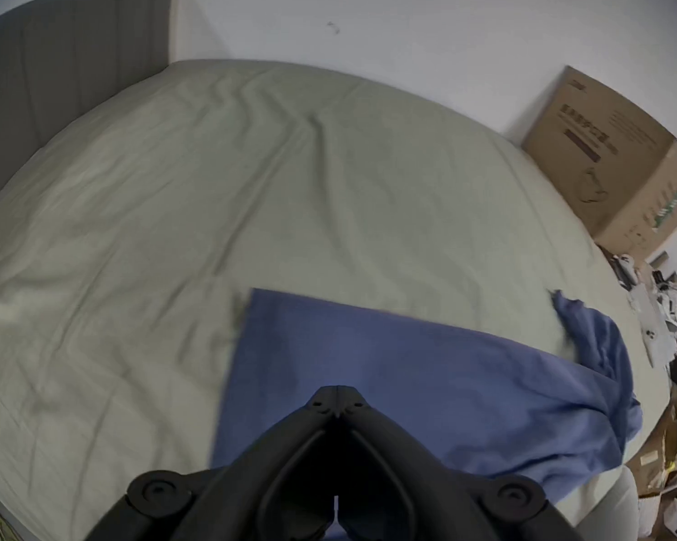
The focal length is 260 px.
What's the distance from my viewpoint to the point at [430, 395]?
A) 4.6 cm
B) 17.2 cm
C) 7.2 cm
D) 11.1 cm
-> B
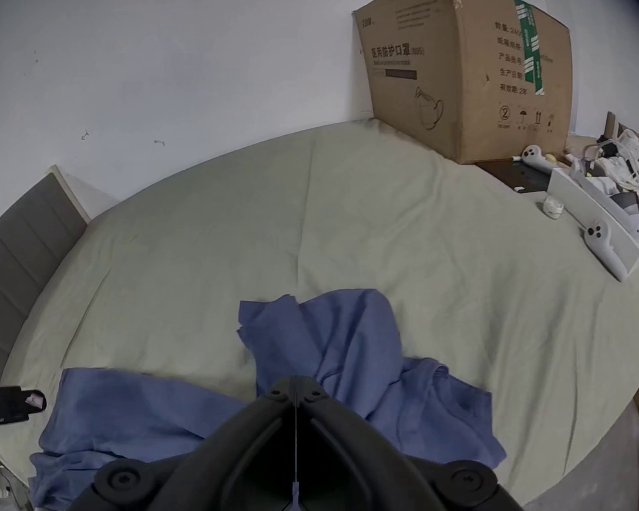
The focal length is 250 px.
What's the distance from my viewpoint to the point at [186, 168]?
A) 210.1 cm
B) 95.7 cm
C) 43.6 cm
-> B
